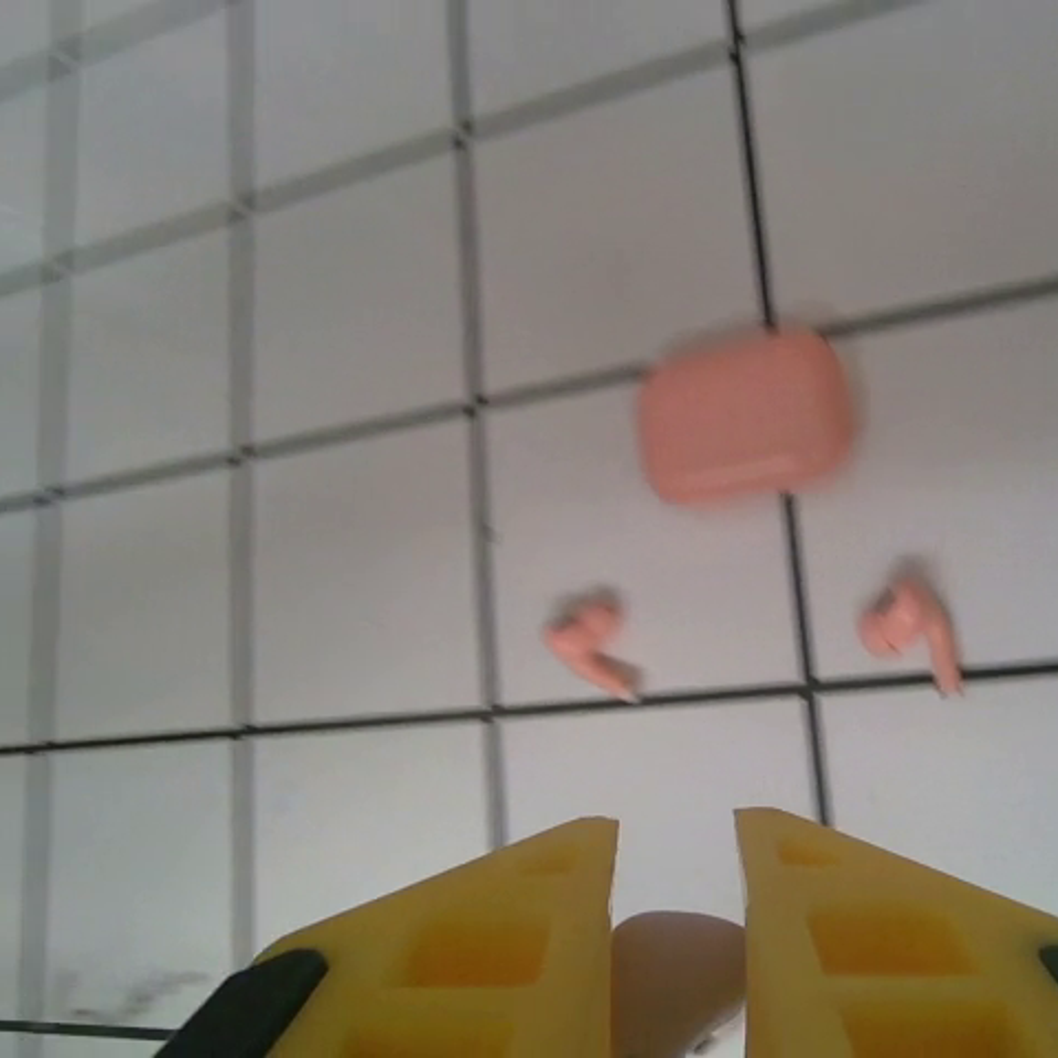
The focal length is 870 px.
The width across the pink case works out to 5.8 cm.
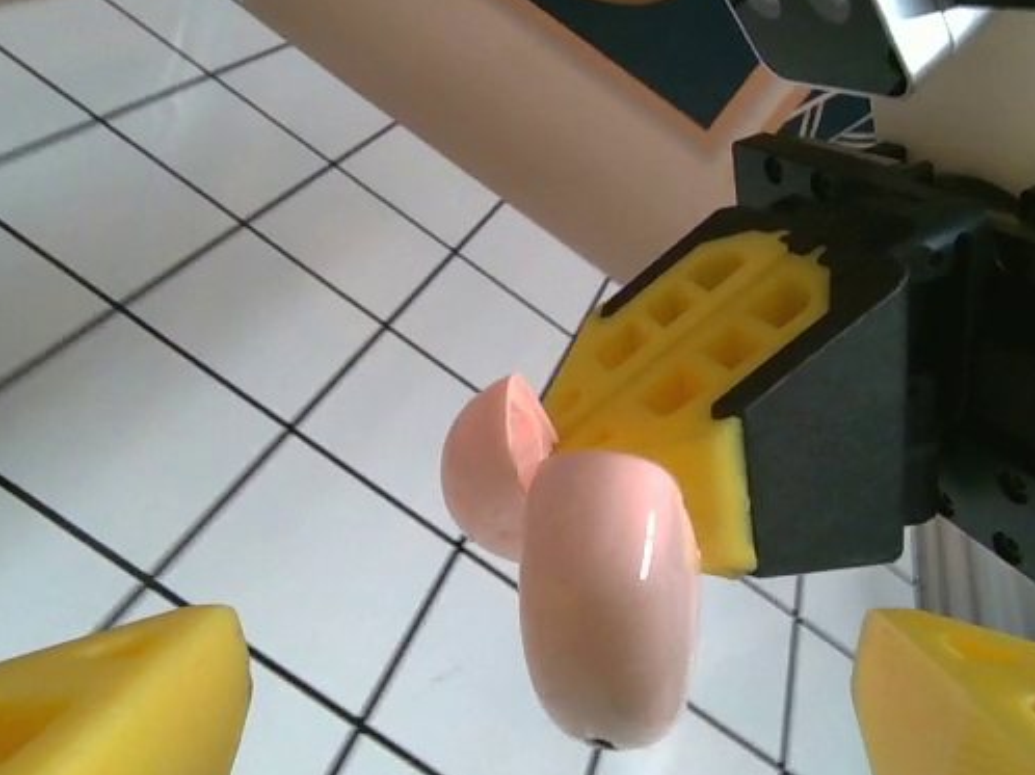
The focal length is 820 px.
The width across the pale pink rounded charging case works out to 2.4 cm.
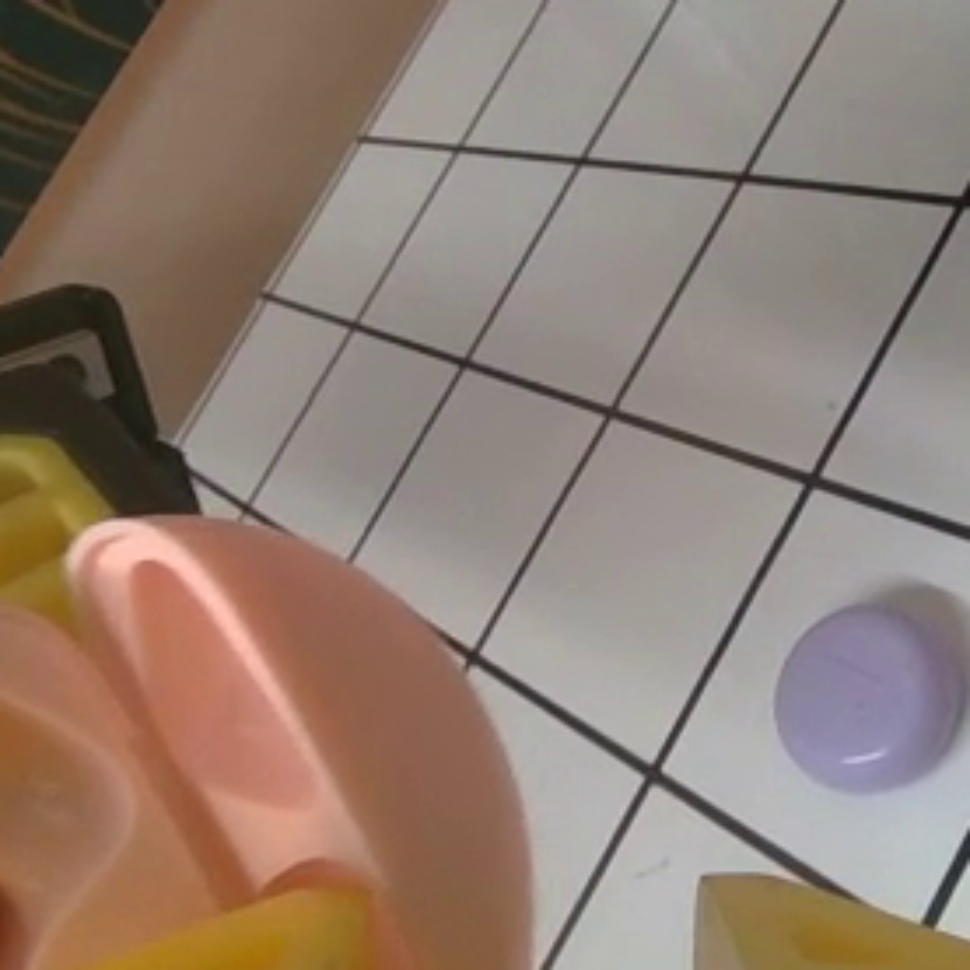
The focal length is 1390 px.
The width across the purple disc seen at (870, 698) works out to 4.7 cm.
